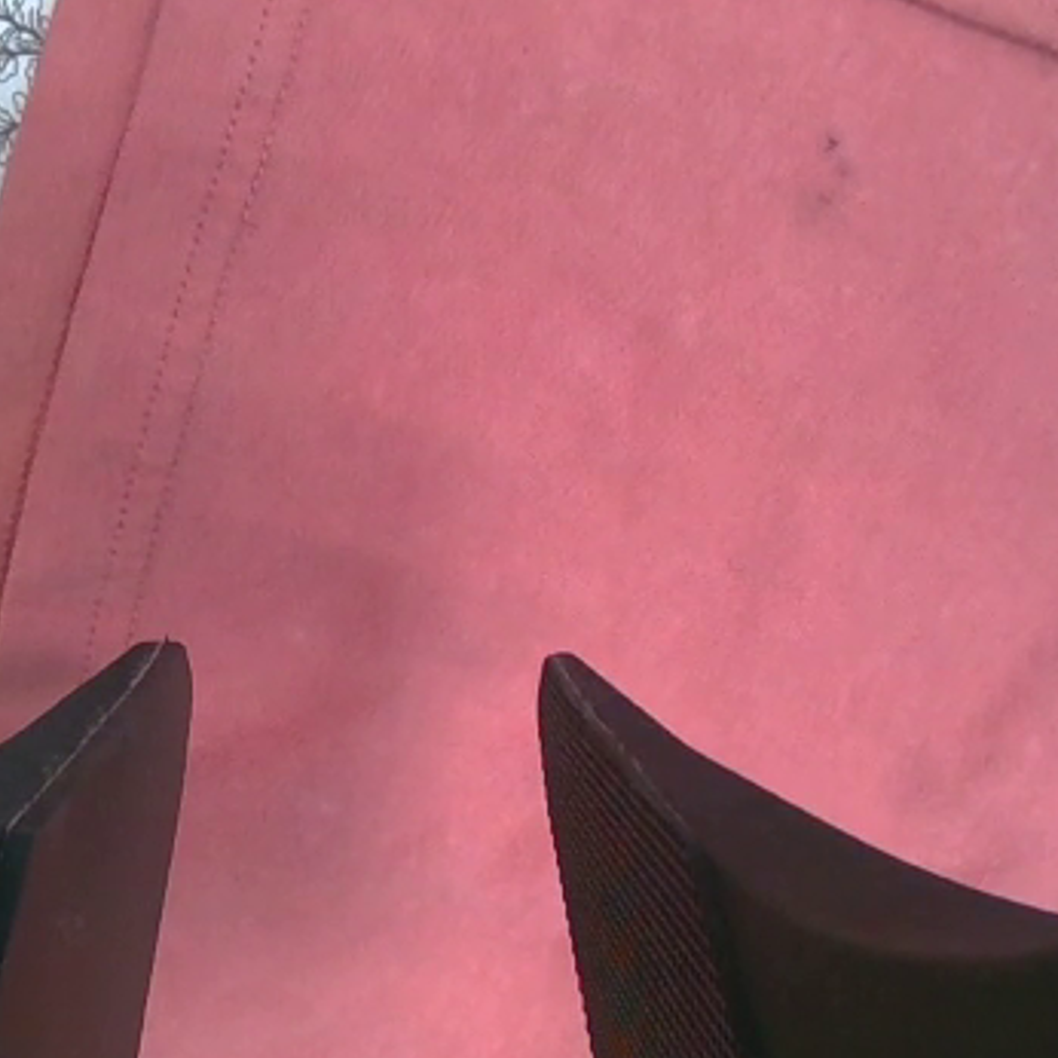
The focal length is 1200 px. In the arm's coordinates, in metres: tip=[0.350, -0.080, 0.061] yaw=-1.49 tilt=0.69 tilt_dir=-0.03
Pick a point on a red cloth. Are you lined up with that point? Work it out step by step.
Red cloth: pixel (750, 249)
Going straight down, the gripper lands at: (329, 592)
Error right in the picture ≈ 0.066 m
Error up in the picture ≈ 0.055 m
Picture right, in the arm's axes = (cos(yaw), sin(yaw)) = (cos(-1.49), sin(-1.49)) = (0.081, -0.997)
Picture up, in the arm's axes = (-sin(yaw), cos(yaw)) = (0.997, 0.081)
Move = error right × picture right + error up × picture up = 0.066 × (0.081, -0.997) + 0.055 × (0.997, 0.081) = (0.060, -0.061) m
New position = tip + move = (0.350, -0.080) + (0.060, -0.061) = (0.410, -0.141) m
Distance to move = √(0.060² + (-0.061)²) = 0.086 m
Lined up (within 0.02 m)? 0.086 ≥ 0.02, so no
